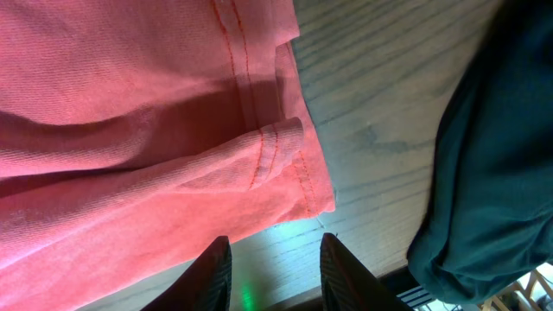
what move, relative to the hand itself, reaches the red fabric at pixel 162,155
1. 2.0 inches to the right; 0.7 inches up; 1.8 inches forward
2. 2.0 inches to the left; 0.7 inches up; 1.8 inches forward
2
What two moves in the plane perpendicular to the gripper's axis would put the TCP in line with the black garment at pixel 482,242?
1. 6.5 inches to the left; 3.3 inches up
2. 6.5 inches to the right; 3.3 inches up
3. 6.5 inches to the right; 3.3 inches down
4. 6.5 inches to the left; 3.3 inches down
3
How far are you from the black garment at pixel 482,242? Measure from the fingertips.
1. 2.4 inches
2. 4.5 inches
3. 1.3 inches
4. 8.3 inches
4
